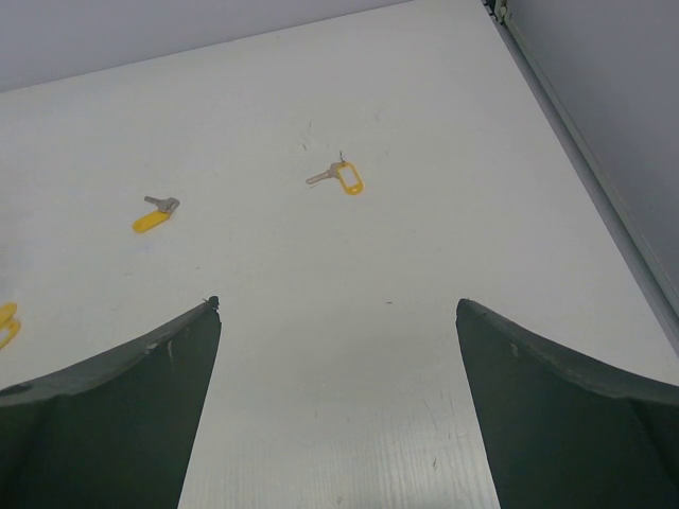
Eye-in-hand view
Not the pixel distance, the real one: how far is point column 160, row 410 from point column 278, row 409?
11 inches.

How far from the camera would you say point column 485, row 121 is?
19 inches.

Of point column 246, row 312 and point column 160, row 410, which one is farther from the camera?
Point column 246, row 312.

Now determine: point column 35, row 450 or point column 109, row 360, which is farther from the camera?
Point column 109, row 360.

Compute the depth of point column 278, row 409 in camera coordinates.
14 inches.

